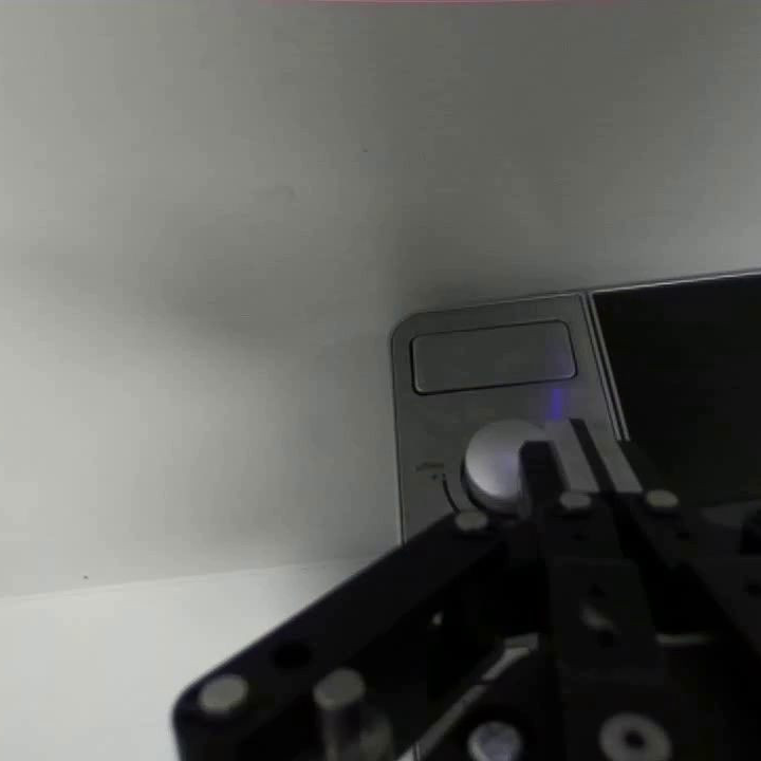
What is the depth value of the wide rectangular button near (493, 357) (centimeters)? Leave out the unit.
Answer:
26.6
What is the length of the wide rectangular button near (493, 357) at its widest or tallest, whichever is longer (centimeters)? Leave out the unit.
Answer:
6.0
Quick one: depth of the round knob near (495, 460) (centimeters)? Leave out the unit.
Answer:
23.0
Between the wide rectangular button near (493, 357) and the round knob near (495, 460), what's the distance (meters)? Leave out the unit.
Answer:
0.049
